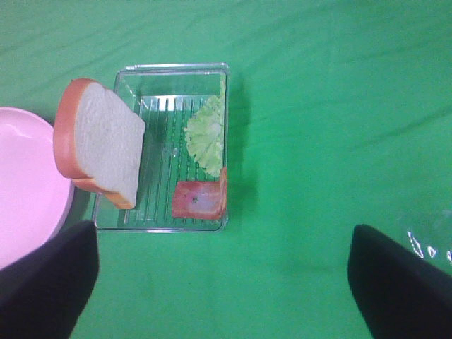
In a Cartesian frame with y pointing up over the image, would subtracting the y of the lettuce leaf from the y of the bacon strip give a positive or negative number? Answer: Negative
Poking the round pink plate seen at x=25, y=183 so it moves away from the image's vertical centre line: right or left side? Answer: Right
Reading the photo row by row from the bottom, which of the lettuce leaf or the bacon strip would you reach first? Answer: The bacon strip
